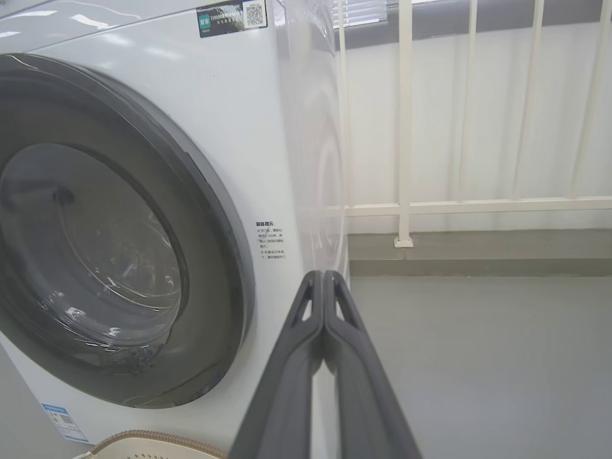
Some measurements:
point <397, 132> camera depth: 1018mm.
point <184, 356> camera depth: 403mm.
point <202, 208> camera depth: 296mm.
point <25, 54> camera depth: 295mm.
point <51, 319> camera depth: 464mm.
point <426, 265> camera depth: 1073mm.
